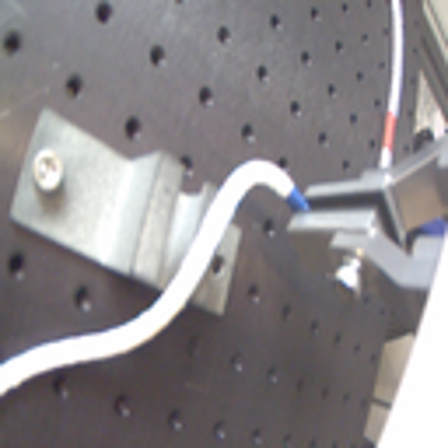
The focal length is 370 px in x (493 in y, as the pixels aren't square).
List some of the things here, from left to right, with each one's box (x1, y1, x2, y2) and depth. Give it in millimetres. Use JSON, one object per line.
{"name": "silver metal bracket", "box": [10, 108, 242, 315], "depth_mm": 107}
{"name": "silver screw", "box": [32, 150, 63, 192], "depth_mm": 106}

